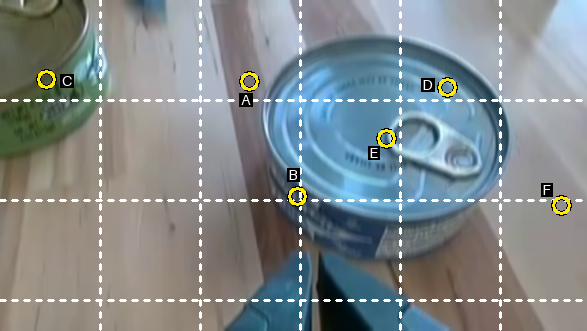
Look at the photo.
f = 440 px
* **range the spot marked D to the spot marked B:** 6.9 cm
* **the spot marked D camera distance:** 16.5 cm
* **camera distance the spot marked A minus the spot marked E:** 6.2 cm
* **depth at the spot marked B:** 14.6 cm
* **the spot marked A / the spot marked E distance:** 8.7 cm
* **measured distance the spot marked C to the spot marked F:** 20.5 cm
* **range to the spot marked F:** 17.4 cm
